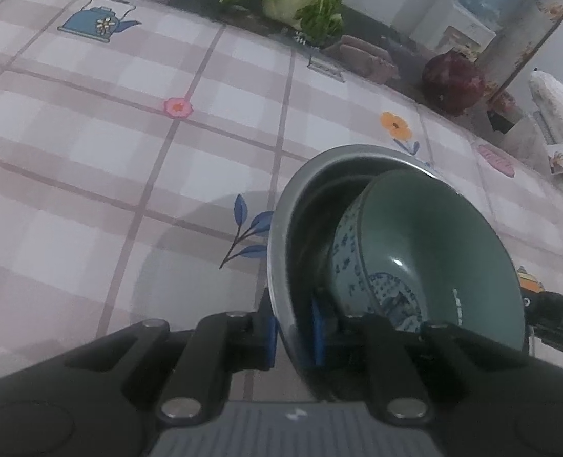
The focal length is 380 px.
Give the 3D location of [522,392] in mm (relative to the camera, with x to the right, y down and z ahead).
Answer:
(45, 32, 57)

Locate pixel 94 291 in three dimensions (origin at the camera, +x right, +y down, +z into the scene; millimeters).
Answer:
(-90, 31, 168)

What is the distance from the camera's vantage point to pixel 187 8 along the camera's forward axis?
0.414 m

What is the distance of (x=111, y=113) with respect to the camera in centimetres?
22.5

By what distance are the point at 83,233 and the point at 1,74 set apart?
15.1 cm

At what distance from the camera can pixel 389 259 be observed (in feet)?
0.666

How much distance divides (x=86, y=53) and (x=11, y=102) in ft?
0.246

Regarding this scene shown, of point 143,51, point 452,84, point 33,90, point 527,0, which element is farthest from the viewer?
point 527,0

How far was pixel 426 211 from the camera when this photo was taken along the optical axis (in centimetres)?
20.0

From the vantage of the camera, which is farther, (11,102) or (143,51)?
(143,51)

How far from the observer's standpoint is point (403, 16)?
1.663 metres

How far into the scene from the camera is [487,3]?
1303 mm

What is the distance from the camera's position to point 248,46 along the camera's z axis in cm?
32.3

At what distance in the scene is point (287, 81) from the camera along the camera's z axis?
0.313 metres

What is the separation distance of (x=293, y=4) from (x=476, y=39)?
1.464 m

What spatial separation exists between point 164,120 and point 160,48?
0.085 metres

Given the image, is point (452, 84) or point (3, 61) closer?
point (3, 61)

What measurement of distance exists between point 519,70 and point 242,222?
6.486ft

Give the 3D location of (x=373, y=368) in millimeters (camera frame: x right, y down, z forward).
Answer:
(19, 29, 75)

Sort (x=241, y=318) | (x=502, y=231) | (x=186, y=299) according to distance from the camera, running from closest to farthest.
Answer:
1. (x=241, y=318)
2. (x=186, y=299)
3. (x=502, y=231)

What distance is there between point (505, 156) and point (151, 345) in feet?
1.568

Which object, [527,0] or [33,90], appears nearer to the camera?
[33,90]

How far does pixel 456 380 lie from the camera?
6.7cm
